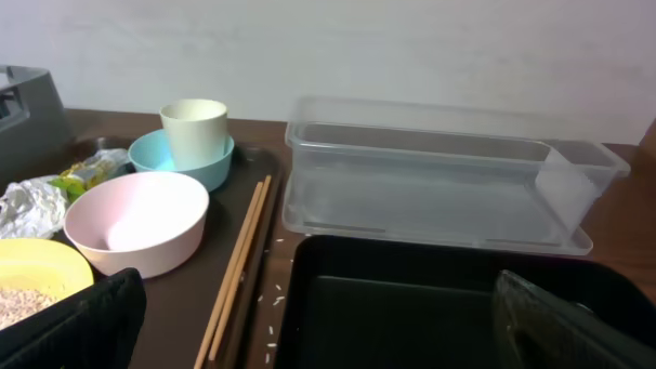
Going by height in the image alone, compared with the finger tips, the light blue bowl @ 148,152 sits higher.
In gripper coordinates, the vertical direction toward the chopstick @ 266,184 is down.
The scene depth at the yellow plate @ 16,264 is 0.30 meters.
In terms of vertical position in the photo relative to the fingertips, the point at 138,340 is further down.
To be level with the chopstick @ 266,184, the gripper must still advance 0.31 meters.
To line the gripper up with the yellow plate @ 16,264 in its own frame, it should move 0.26 meters left and 0.12 meters down.
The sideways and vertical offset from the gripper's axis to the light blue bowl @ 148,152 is 0.20 meters left and 0.08 meters down.
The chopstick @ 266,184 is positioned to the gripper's left.
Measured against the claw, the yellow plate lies left.
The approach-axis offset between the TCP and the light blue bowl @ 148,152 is 0.32 meters.
